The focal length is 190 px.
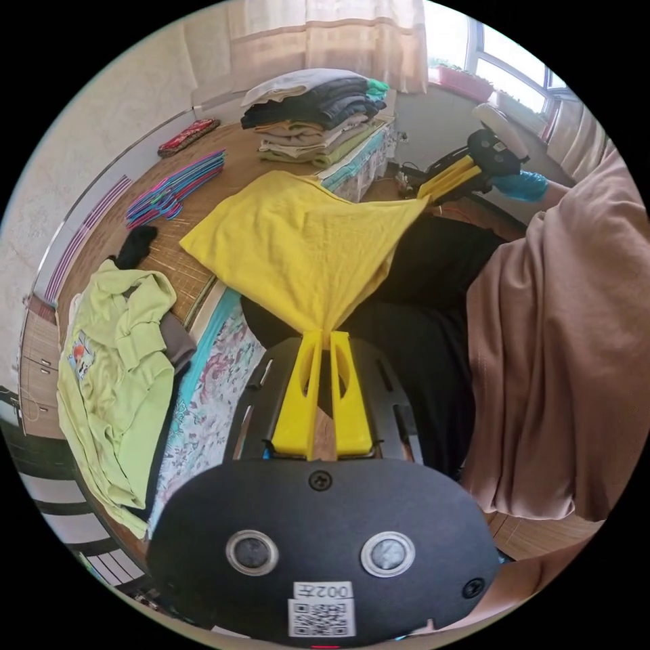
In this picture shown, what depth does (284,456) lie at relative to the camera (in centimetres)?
6.0

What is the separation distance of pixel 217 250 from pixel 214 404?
0.349 meters

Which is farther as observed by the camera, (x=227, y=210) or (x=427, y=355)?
(x=227, y=210)

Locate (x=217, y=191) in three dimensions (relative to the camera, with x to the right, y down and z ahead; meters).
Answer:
(-0.374, -0.462, 0.472)

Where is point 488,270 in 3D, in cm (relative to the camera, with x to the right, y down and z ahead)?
(22.2, -8.3, 20.5)

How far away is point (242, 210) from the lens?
0.388 meters

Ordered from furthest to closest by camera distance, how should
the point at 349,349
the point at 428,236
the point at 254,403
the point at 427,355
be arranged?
the point at 428,236
the point at 427,355
the point at 349,349
the point at 254,403

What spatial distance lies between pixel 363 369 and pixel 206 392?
0.400m

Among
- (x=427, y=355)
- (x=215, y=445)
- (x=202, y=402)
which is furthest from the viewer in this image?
(x=215, y=445)

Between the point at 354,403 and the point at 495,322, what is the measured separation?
21.1 cm

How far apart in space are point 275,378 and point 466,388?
203 mm

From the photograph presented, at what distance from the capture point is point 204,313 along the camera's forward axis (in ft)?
1.017

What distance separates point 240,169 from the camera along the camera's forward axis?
0.523m

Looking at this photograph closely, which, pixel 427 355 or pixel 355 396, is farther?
pixel 427 355

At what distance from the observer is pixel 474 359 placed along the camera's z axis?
0.586 feet

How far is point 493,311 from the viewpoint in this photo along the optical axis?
0.180 metres

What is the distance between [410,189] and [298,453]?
1701 millimetres

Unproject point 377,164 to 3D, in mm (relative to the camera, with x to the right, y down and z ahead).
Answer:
(284, -970, 857)

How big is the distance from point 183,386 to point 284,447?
1.104ft

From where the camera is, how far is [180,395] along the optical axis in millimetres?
277

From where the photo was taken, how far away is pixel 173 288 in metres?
0.339

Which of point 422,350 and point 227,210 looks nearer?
point 422,350

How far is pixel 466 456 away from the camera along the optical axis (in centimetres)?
15.3
